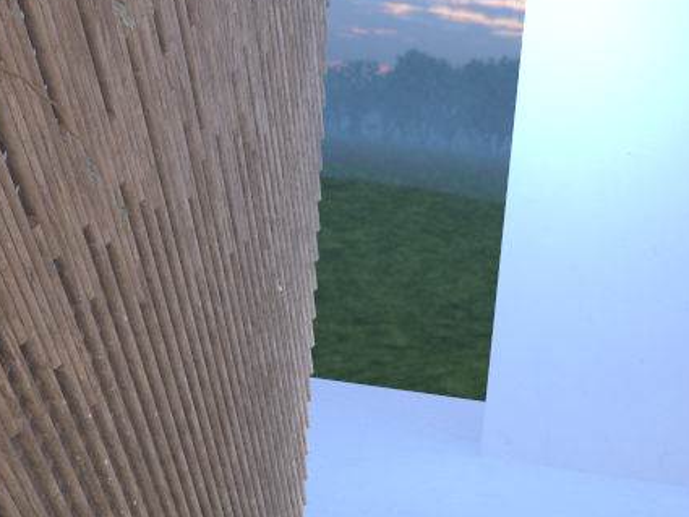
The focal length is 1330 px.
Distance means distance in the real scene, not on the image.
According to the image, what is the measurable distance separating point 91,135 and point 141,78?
392mm

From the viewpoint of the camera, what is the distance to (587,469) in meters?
10.2

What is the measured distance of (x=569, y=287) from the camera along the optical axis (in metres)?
10.2

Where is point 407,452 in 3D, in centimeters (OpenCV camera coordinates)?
(44, 135, 1030)

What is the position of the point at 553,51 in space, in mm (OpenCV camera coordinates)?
(1423, -1292, 10131)

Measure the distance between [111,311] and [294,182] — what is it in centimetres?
199

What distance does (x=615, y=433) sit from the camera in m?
10.1

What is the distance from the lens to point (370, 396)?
12633 mm

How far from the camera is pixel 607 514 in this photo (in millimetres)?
8892

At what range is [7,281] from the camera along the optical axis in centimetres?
263

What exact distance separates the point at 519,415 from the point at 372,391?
2824mm

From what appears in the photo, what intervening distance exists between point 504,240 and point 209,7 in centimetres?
641

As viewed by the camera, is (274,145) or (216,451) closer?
(216,451)

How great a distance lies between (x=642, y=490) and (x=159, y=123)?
688 cm

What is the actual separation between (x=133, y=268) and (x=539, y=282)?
23.2 ft

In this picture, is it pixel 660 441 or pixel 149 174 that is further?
pixel 660 441

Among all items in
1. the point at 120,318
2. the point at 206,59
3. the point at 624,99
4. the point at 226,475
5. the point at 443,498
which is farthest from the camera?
the point at 624,99

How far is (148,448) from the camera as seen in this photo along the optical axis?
355 centimetres

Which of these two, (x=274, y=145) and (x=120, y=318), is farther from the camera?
(x=274, y=145)

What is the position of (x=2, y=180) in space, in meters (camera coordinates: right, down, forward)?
(-0.58, -0.11, 2.63)

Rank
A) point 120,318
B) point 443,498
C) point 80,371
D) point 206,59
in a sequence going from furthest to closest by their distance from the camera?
1. point 443,498
2. point 206,59
3. point 120,318
4. point 80,371

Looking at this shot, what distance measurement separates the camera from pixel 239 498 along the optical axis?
4734 mm

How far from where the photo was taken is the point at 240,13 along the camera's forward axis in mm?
4405
